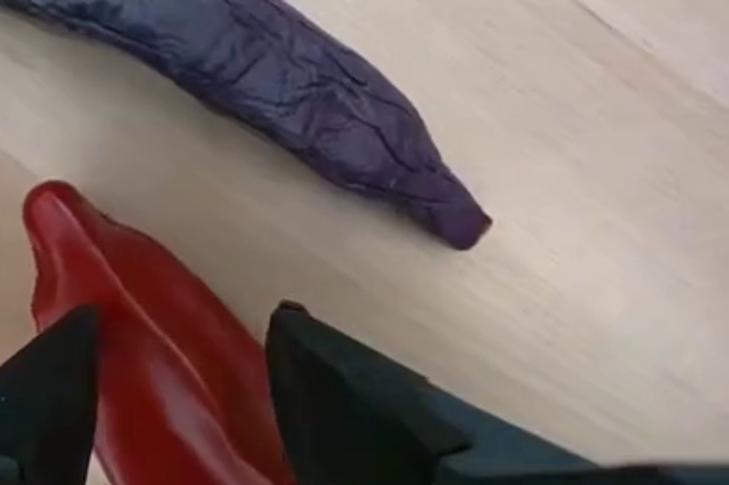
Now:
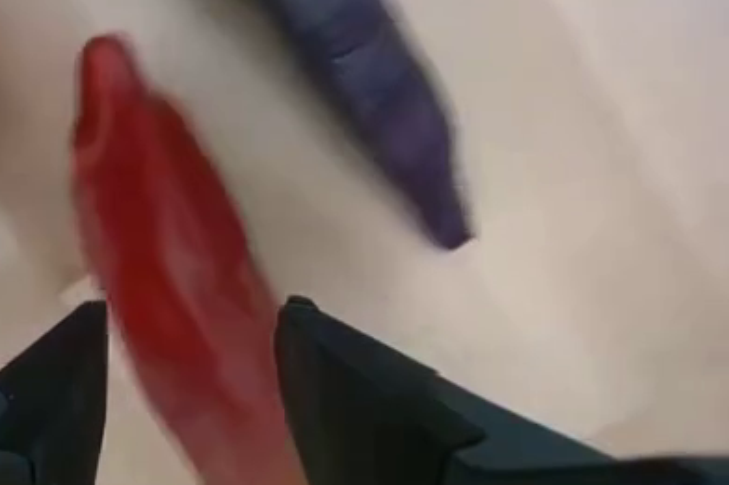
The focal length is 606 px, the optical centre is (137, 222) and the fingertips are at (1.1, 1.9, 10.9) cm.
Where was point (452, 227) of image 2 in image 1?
[459, 218]
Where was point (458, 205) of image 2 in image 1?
[453, 192]
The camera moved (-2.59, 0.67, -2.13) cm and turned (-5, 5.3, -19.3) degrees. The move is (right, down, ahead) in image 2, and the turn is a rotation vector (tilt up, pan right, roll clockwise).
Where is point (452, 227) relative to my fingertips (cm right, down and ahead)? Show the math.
Match in image 1: (459, 218)
Lens distortion: small
Corrected for the turn = (459, 218) rotated by (5, -5.3, 19.3) degrees = (383, 260)
Parallax in x = 383 - 452 = -69 px
Pixels from centre = 383 - 137 = 246 px
Depth = (focal length * move right - pixels from centre * move ahead) / parallax = (606 * (-2.59) - 246 * (-2.13)) / (-69) = (-1569.54 - (-523.98)) / (-69) = -1045.56 / (-69) = 15.2 cm
Right of the camera = (x - centre x) * depth / focal length = (452 - 137) * 15.2 / 606 = 7.9 cm
Down from the camera = (y - centre y) * depth / focal length = (227 - 222) * 15.2 / 606 = 0.1 cm
Offset = (right, down, depth) - fingertips = (7.9, 0.1, 15.2) - (1.1, 1.9, 10.9) = (6.8, -1.8, 4.3) cm
Would closing now pinch that exact spot? no
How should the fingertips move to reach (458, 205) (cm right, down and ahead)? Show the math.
Match in image 1: (453, 192)
Lens distortion: small
Corrected for the turn = (453, 192) rotated by (5, -5.3, 19.3) degrees = (387, 235)
Parallax in x = 387 - 458 = -71 px
Pixels from centre = 387 - 137 = 250 px
Depth = (focal length * move right - pixels from centre * move ahead) / parallax = (606 * (-2.59) - 250 * (-2.13)) / (-71) = (-1569.54 - (-532.5)) / (-71) = -1037.04 / (-71) = 14.6 cm
Right of the camera = (x - centre x) * depth / focal length = (458 - 137) * 14.6 / 606 = 7.7 cm
Down from the camera = (y - centre y) * depth / focal length = (205 - 222) * 14.6 / 606 = -0.4 cm
Offset = (right, down, depth) - fingertips = (7.7, -0.4, 14.6) - (1.1, 1.9, 10.9) = (6.6, -2.3, 3.7) cm
Would closing now pinch that exact spot? no
